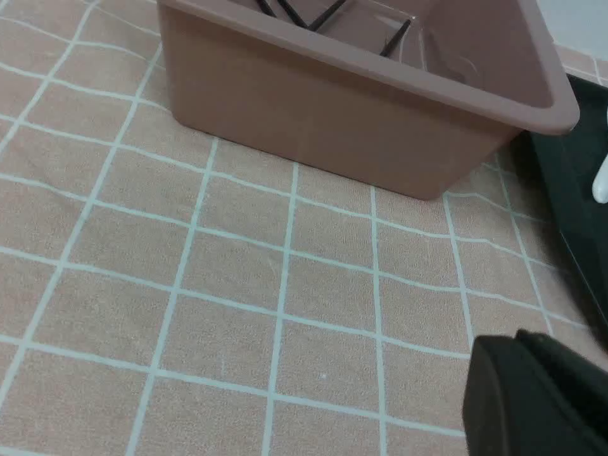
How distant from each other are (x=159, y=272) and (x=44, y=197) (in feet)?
0.210

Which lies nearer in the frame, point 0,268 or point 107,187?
point 0,268

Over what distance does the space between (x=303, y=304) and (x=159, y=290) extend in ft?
0.212

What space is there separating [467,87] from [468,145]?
0.122 feet

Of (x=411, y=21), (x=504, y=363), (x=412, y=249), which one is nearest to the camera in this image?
(x=504, y=363)

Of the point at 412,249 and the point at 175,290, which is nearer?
the point at 175,290

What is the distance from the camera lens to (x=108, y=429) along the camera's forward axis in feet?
0.650

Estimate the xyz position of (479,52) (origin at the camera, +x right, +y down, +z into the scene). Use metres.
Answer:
(0.116, -0.116, 0.385)

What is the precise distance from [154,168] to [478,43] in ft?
0.781

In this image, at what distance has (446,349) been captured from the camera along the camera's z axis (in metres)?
0.267

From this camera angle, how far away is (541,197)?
381 millimetres

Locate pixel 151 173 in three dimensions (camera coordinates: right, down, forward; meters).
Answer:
(-0.077, -0.027, 0.287)

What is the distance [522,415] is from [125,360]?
164 mm

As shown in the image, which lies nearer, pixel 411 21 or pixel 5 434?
pixel 5 434

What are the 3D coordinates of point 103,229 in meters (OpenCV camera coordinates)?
(-0.090, 0.001, 0.255)

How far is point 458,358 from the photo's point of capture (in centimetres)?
26.5

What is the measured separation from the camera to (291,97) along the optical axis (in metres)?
0.281

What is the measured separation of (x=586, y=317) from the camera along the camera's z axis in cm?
31.3

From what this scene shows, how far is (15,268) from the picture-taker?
22.8 centimetres

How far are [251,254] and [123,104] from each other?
11.9cm

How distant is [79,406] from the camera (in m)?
0.200

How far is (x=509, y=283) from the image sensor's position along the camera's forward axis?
31.2cm

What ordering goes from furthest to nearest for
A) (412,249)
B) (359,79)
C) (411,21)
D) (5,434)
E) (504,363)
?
1. (411,21)
2. (412,249)
3. (359,79)
4. (5,434)
5. (504,363)
